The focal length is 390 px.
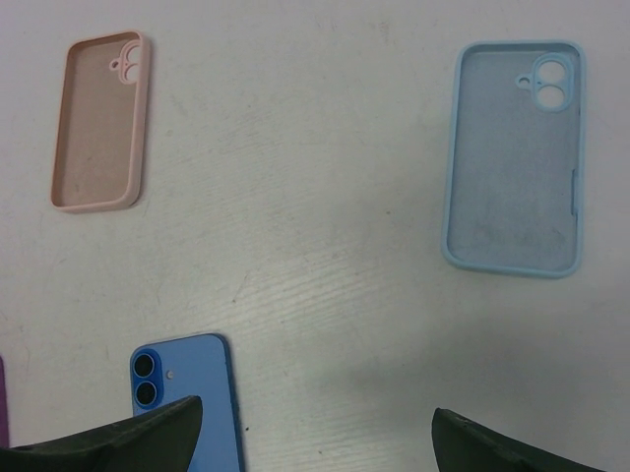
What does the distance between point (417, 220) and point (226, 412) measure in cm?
17.0

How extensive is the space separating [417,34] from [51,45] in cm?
25.8

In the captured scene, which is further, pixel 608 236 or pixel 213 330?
pixel 213 330

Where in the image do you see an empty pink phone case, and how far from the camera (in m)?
[100,123], 0.271 m

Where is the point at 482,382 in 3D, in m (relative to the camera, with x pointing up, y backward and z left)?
(-0.086, -0.223, -0.098)

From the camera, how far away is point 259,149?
24.8cm

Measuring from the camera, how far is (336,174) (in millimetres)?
239

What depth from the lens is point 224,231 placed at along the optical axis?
254mm

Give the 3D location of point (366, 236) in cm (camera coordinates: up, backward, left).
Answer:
(-0.1, -23.5, -3.3)

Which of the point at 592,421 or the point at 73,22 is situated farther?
the point at 73,22

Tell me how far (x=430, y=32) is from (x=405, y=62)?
0.072ft

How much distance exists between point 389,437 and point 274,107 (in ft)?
0.710

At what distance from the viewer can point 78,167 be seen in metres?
0.275

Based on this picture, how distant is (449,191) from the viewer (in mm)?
224

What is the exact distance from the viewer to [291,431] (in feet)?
0.807

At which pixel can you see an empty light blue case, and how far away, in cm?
(517, 157), 21.8 cm

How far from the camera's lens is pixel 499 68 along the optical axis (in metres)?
0.216

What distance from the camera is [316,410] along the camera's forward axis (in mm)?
243

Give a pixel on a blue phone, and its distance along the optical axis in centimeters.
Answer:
[204,369], 24.9 centimeters

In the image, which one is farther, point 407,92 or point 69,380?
point 69,380
